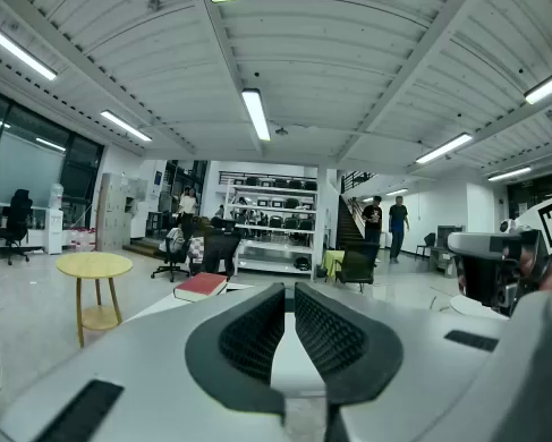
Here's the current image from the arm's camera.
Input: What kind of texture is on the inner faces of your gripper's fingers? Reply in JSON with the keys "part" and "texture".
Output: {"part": "inner faces of the gripper fingers", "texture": "grid-like"}
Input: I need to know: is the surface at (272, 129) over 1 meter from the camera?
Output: Yes.
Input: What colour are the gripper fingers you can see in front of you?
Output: The gripper fingers are black.
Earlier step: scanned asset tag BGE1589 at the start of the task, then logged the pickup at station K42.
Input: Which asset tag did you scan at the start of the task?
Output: You scanned asset tag BGE1589.
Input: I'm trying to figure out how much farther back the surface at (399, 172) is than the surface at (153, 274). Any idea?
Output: Something like 1.24 meters.
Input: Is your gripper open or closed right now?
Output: Your gripper is open, with a gap between its two fingers.
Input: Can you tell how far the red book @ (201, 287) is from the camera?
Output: 0.80 meters.
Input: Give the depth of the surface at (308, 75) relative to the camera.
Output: About 1.60 meters.
